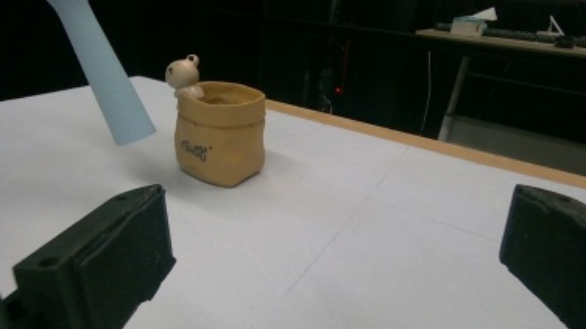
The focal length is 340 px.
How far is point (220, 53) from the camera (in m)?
1.426
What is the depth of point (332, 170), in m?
0.353
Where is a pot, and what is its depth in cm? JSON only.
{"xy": [218, 131], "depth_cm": 28.0}
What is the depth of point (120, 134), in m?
0.251
